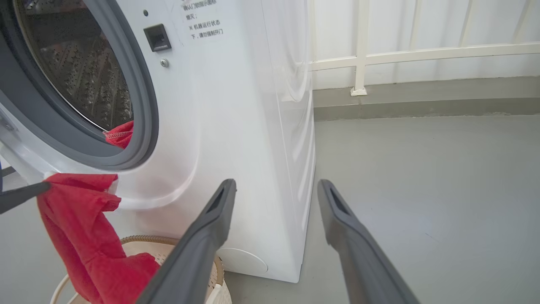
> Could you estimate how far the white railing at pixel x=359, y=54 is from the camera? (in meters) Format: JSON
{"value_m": 0.925}
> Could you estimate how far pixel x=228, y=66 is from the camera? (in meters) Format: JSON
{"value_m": 0.176}
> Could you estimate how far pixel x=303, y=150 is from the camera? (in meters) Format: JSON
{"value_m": 0.436}
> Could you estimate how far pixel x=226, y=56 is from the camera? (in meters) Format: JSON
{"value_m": 0.171}
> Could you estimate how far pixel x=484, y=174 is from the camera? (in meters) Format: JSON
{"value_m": 0.569}
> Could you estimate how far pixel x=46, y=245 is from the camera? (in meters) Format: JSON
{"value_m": 0.670}
